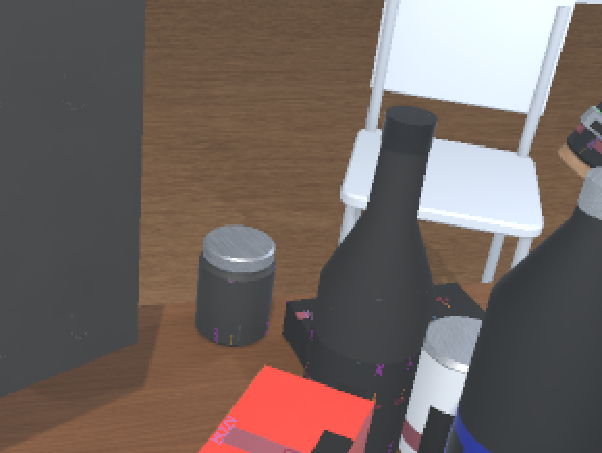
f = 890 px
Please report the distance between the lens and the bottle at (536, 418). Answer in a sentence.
Along the camera's viewing axis, the bottle at (536, 418) is 46.8 centimetres out.

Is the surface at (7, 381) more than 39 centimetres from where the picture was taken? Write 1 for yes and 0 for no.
1

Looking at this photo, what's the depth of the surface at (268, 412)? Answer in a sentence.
The surface at (268, 412) has a depth from the camera of 42.2 centimetres.

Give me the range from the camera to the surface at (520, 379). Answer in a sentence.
Looking through the camera, the surface at (520, 379) is about 46.5 centimetres away.

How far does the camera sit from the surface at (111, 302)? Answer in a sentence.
The distance between the lens and the surface at (111, 302) is 62.9 centimetres.

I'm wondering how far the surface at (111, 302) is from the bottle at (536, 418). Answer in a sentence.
A straight line from the bottle at (536, 418) to the surface at (111, 302) would be 31.1 centimetres long.

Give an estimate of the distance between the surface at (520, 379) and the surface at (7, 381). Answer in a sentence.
From the surface at (520, 379) to the surface at (7, 381) it is 34.0 centimetres.

